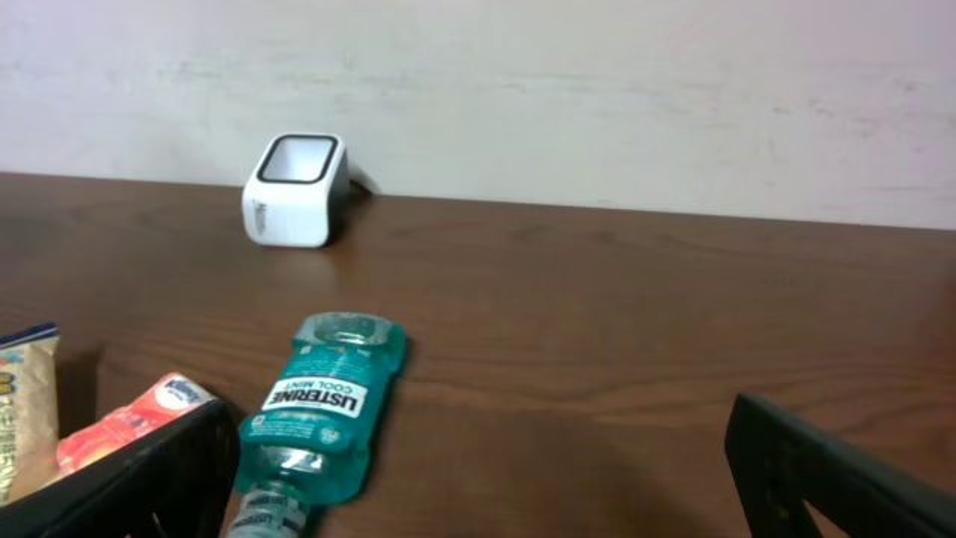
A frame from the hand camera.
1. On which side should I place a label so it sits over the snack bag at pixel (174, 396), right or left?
left
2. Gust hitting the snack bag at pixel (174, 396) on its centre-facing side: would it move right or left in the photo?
left
